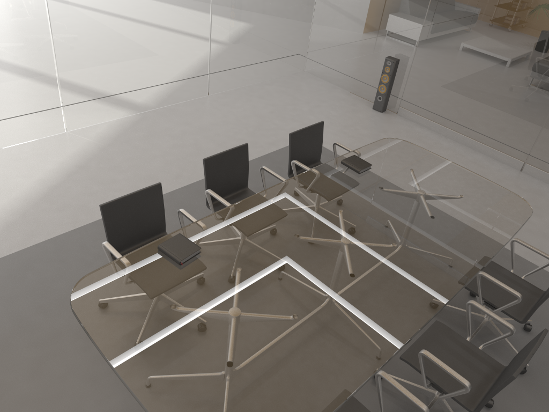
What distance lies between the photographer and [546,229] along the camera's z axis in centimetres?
457

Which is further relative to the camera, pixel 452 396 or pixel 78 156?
pixel 78 156

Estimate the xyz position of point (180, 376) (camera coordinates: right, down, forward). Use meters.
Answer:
(-0.40, 0.73, 2.03)

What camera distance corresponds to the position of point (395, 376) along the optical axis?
302cm

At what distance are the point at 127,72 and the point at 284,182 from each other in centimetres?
276

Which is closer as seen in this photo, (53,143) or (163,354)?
(163,354)

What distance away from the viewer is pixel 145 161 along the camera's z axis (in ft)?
15.4

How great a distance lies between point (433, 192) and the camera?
3486mm

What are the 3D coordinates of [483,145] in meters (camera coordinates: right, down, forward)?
(2.50, -0.73, 5.67)

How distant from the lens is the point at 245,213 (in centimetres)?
301

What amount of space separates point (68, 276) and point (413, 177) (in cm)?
263

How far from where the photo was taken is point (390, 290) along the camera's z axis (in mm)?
2609

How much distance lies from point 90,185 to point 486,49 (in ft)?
14.5

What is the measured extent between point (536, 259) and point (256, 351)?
311cm

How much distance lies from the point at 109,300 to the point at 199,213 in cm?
186

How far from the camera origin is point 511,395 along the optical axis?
9.86 feet

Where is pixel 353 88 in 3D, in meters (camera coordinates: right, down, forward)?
(1.12, -1.67, 6.75)

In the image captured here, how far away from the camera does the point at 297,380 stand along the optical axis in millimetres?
2087

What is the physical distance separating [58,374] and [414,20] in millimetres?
5307

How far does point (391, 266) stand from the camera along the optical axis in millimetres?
2768

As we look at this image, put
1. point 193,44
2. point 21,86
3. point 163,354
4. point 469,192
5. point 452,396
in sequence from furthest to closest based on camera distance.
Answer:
point 193,44 > point 21,86 > point 469,192 > point 452,396 > point 163,354

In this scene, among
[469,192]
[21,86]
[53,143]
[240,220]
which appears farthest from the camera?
[53,143]

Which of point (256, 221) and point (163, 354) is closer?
point (163, 354)
